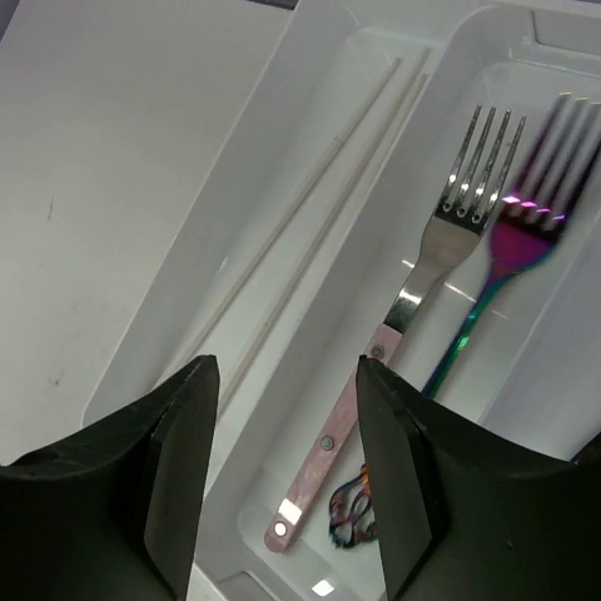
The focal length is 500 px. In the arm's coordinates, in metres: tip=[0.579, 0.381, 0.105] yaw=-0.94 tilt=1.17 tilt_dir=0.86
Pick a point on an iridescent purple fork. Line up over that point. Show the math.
Iridescent purple fork: at (532, 222)
Where the gripper would land: (374, 387)
Error right in the image: about 0.071 m
Error up in the image: about 0.062 m
Image right, in the arm's axes = (cos(yaw), sin(yaw)) = (cos(-0.94), sin(-0.94)) = (0.590, -0.808)
Image up, in the arm's axes = (-sin(yaw), cos(yaw)) = (0.808, 0.590)
Move = error right * image right + error up * image up = 0.071 * (0.590, -0.808) + 0.062 * (0.808, 0.590) = (0.092, -0.021) m
Target = tip + move = (0.579, 0.381) + (0.092, -0.021) = (0.671, 0.360) m
Length of the move = sqrt(0.092^2 + (-0.021)^2) = 0.094 m
Already lined up (within 0.02 m)? 0.094 >= 0.02, so no
